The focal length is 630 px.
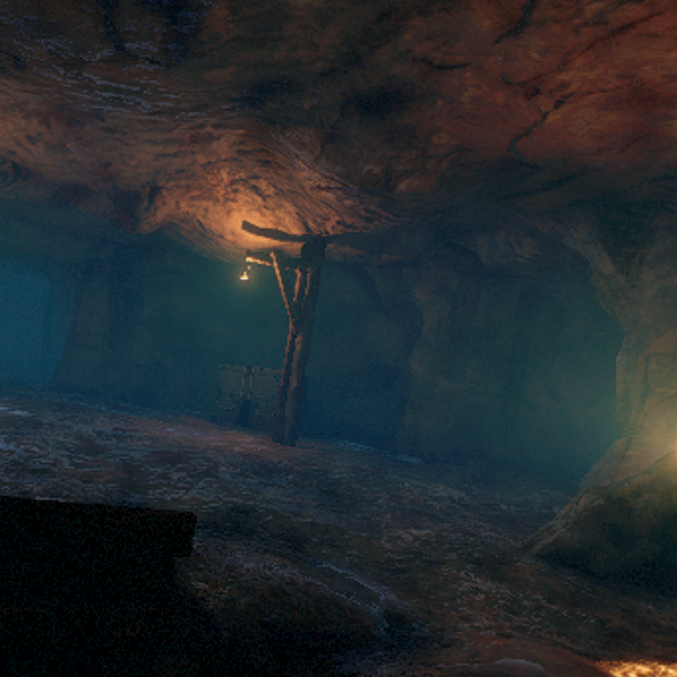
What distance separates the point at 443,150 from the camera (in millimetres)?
9324

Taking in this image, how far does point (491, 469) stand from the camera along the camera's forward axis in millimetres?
14616

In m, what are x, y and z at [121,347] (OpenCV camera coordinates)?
(-7.50, 0.31, 21.00)

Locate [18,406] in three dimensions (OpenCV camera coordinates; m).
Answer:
(-7.14, 1.48, 13.13)

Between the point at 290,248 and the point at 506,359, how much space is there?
6614 mm

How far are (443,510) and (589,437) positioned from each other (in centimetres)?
1191

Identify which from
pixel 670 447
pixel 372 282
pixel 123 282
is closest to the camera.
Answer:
pixel 670 447

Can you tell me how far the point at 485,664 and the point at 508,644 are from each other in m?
0.52

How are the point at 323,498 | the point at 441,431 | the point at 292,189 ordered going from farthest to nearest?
the point at 441,431 → the point at 292,189 → the point at 323,498

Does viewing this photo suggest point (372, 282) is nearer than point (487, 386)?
No

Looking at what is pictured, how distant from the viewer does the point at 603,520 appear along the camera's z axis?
6623 mm

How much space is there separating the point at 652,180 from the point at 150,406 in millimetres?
15380

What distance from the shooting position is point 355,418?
1992 centimetres

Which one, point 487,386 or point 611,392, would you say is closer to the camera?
point 487,386

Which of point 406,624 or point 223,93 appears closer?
point 406,624

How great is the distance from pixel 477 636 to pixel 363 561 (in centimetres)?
176

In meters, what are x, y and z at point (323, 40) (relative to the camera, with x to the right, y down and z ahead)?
(-0.22, -3.02, 7.11)

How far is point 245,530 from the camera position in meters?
5.60

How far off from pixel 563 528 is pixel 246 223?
973 centimetres

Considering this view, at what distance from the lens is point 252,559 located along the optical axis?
4.30 m

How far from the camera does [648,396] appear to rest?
446 inches

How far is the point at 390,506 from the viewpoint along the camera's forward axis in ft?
27.4

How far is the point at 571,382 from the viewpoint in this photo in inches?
741
